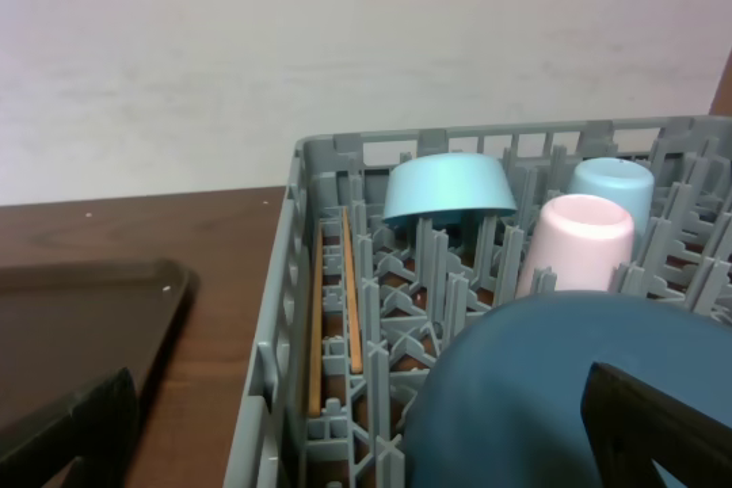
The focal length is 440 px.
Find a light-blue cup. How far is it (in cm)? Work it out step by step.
Position in the image: (612, 178)
Edges: (584, 161), (648, 215)
Apparent size = √((648 − 584)² + (215 − 161)²) = 84 px
Actual size ≈ 6.4 cm
Depth = focal length × actual size / apparent size = 440 × 6.4 / 84 = 33.5 cm
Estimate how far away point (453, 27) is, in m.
0.523
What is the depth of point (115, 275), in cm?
42.9
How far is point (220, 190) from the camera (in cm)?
60.9
